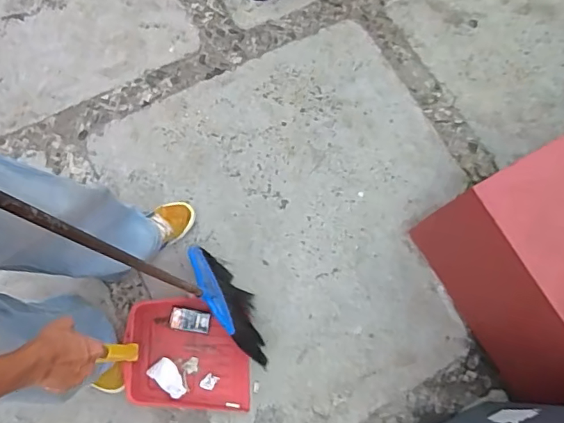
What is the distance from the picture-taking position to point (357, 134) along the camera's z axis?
1.404m

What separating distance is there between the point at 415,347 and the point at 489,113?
0.707m

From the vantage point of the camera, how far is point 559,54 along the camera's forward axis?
60.21 inches

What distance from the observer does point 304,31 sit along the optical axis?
1.498m

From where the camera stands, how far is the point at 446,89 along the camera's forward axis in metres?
1.476

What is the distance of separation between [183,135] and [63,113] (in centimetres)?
34.2

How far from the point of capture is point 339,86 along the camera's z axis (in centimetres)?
144.1

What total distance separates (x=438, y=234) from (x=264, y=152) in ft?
1.655

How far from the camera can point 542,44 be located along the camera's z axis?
1534 millimetres

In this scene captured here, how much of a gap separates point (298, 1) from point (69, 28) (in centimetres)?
68.3

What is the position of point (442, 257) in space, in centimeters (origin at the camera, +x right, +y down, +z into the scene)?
(39.1, 11.1, 122.9)

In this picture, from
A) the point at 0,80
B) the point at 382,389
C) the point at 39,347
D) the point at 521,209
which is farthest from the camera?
the point at 0,80

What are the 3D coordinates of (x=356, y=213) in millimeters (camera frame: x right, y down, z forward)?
(200, 5, 1348)

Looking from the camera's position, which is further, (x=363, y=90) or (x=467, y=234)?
(x=363, y=90)

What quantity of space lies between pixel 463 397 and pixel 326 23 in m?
1.111

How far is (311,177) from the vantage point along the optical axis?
135.6cm

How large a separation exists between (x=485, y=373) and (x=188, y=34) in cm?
123.0

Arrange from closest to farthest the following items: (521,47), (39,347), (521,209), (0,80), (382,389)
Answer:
(39,347)
(521,209)
(382,389)
(0,80)
(521,47)

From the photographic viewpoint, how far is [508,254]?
3.358 ft

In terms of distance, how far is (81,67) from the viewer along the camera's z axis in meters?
1.391

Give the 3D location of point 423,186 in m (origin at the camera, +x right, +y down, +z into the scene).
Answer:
(0.391, -0.068, 1.390)

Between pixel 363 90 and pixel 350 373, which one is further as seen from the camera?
pixel 363 90

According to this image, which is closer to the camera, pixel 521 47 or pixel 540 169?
pixel 540 169
